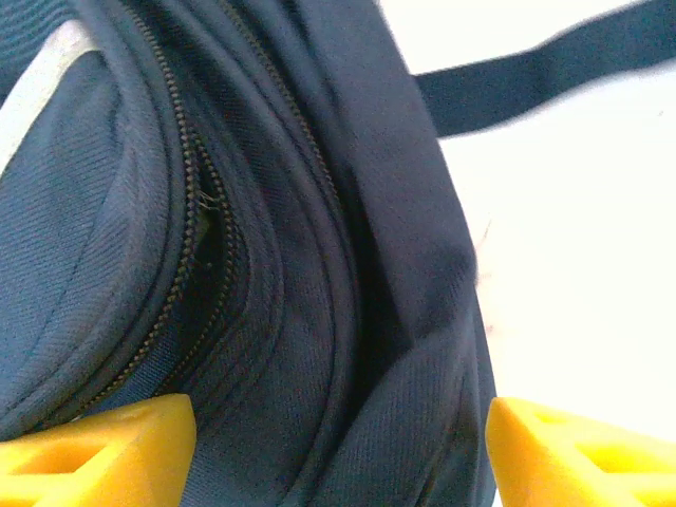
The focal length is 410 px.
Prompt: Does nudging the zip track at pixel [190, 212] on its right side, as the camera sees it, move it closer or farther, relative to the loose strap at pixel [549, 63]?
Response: farther

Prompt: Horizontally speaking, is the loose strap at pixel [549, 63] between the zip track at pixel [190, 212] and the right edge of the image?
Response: yes

